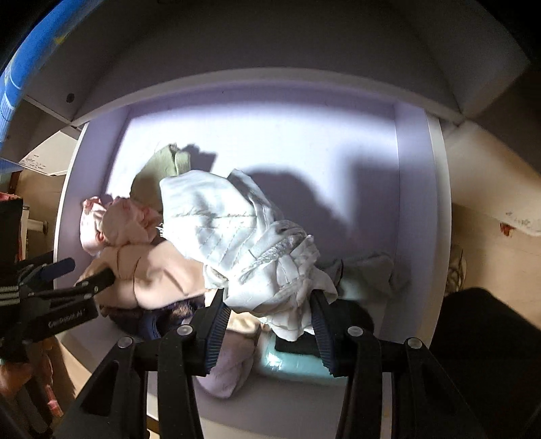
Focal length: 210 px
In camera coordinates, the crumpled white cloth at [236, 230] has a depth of 10.9 cm.
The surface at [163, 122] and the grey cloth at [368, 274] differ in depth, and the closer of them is the grey cloth at [368, 274].
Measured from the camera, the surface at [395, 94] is 10.9 cm away.
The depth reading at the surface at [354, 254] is 20.0 cm.
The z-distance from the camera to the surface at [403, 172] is 19.1 cm.
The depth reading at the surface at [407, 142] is 17.8 cm.
